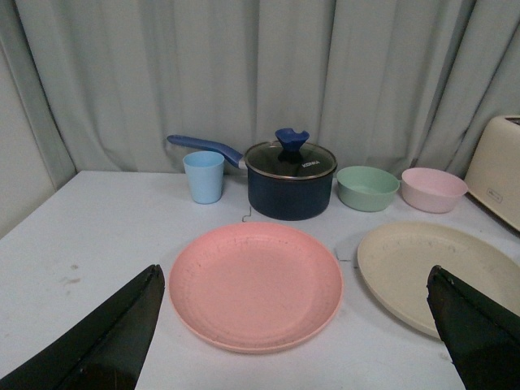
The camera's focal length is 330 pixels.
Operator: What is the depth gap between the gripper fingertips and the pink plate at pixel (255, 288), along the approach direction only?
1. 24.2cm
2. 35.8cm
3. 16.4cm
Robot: 1. 24.2cm
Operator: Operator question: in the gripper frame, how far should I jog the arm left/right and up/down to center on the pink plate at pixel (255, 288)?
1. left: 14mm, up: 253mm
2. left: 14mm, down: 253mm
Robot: 2. left: 14mm, down: 253mm
